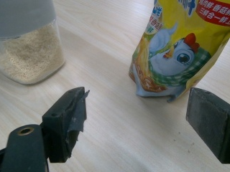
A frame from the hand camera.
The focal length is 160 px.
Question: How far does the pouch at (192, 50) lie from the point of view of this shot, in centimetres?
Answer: 11.6

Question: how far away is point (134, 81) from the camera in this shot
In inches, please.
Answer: 8.5

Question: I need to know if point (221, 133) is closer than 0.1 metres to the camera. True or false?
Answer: true

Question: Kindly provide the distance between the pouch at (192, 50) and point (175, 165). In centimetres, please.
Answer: 10.8

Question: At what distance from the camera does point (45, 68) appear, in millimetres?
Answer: 200

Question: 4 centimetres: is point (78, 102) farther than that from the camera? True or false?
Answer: true

